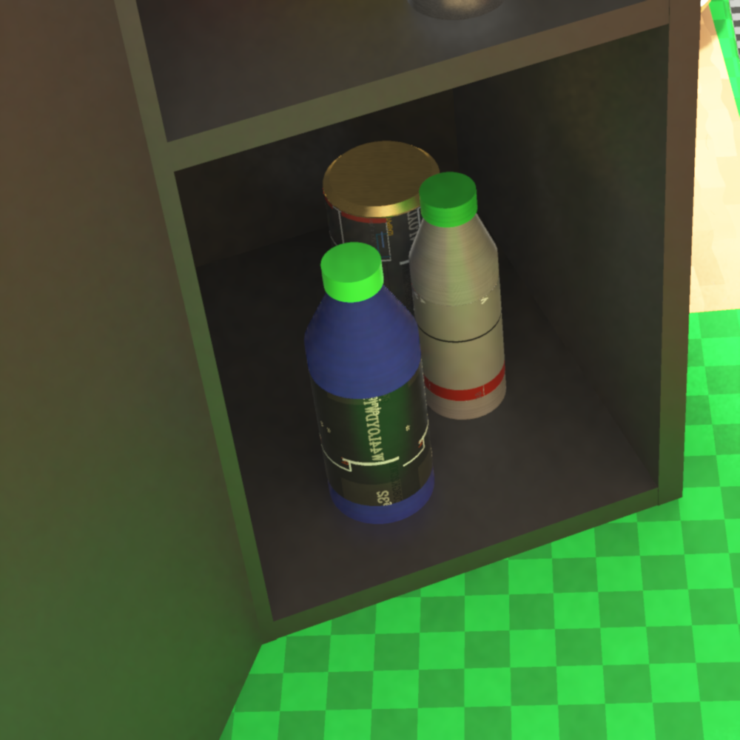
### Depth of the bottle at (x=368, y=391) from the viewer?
About 36.1 inches.

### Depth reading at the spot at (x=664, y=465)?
About 38.4 inches.

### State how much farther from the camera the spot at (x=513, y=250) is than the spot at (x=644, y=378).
About 6.4 inches.

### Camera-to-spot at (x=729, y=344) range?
About 42.6 inches.

